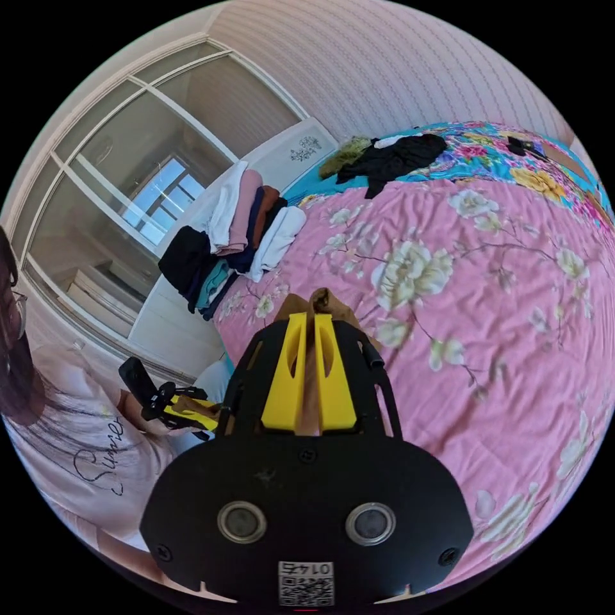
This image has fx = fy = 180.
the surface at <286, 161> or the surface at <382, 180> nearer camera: surface at <382, 180>
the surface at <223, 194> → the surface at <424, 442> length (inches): 32.3
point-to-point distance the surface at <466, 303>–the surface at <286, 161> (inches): 58.8
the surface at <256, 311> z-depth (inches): 21.1
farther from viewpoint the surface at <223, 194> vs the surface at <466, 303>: surface at <223, 194>
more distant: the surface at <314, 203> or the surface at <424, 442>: surface at <314, 203>
